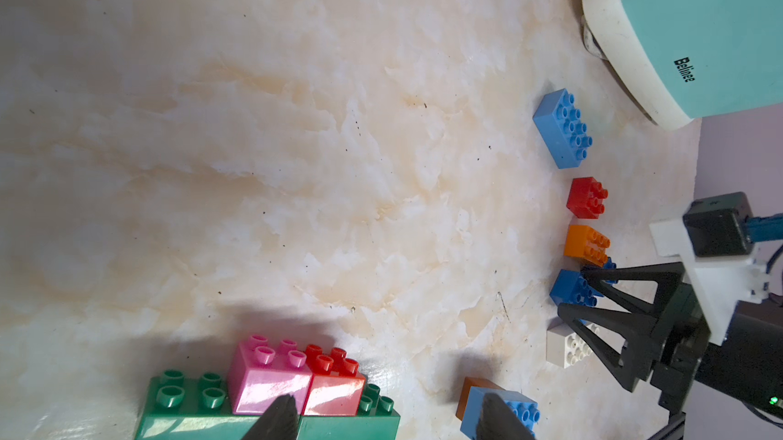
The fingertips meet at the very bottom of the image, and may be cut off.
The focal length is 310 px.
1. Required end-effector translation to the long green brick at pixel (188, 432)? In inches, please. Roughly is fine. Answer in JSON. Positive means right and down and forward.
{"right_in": -3, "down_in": 1, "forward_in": 1}
